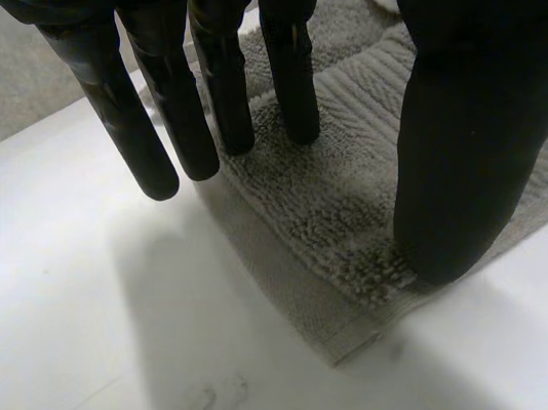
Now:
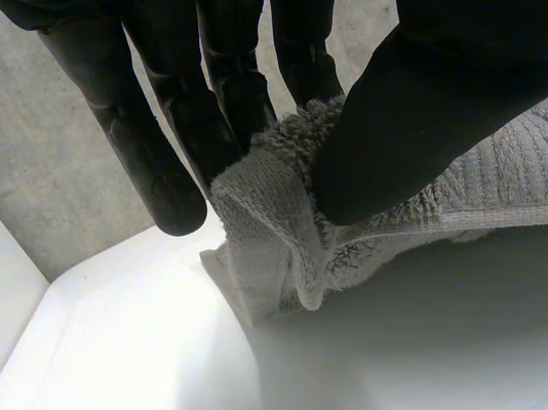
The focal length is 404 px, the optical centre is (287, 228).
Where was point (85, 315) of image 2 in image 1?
out of view
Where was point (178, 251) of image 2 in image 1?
[26, 154]
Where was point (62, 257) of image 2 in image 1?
out of view
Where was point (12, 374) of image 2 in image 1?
out of view
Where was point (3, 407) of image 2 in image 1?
out of view
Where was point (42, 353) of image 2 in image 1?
out of view
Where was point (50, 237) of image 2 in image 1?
out of view
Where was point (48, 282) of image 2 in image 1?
out of view
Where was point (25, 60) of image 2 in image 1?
out of view
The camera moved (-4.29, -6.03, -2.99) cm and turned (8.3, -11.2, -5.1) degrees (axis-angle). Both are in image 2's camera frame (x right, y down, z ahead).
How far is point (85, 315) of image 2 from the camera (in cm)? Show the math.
Same point in image 1: out of view, so can't triangulate
Depth by eye ~ 42.9 cm
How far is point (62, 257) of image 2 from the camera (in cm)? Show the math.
Same point in image 1: out of view, so can't triangulate
Depth by eye ~ 61.4 cm
